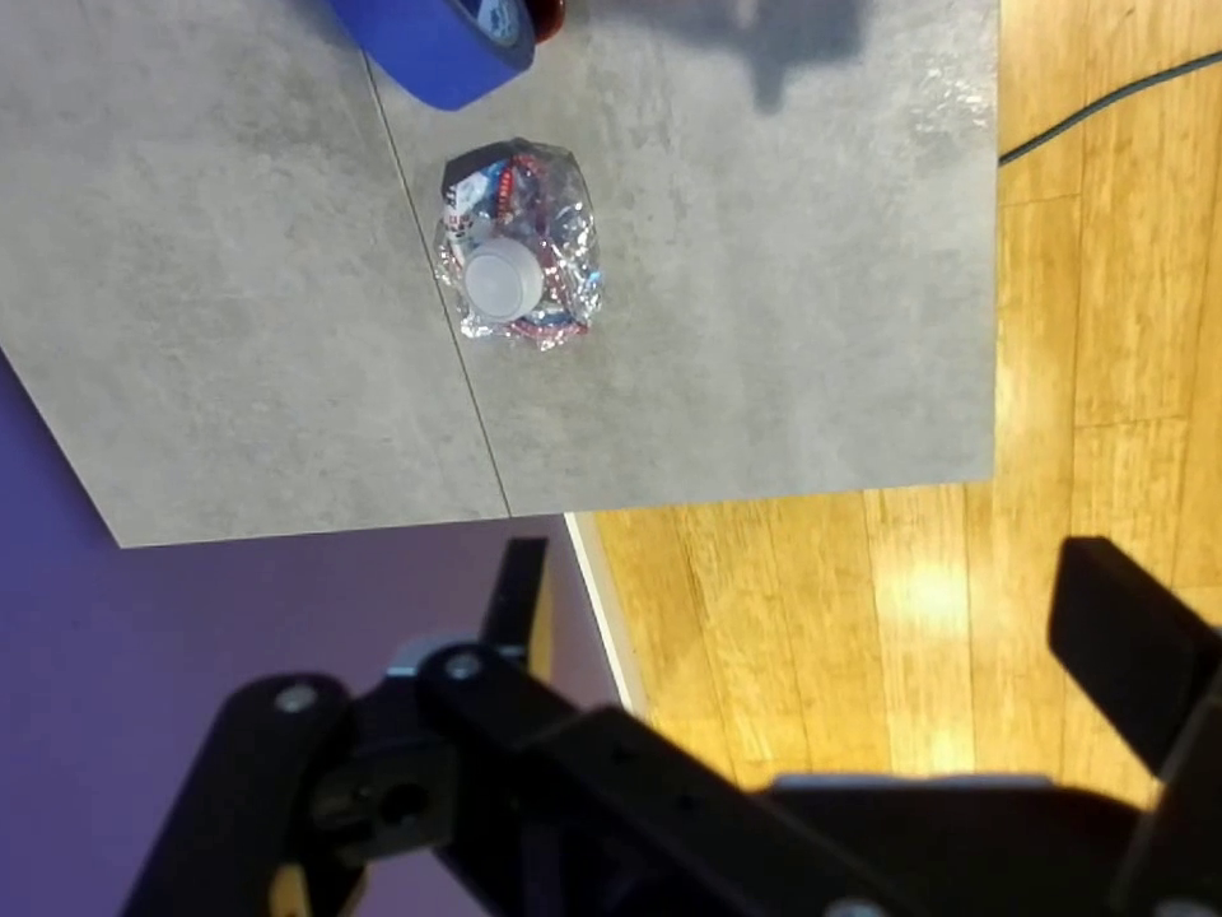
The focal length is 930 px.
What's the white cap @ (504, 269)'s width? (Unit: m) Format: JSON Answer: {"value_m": 0.029}
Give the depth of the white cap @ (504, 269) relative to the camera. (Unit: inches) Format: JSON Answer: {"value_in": 13.1}
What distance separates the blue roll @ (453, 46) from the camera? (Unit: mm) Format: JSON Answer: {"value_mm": 263}
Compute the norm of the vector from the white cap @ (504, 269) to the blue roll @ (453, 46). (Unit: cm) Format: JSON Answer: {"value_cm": 8.5}
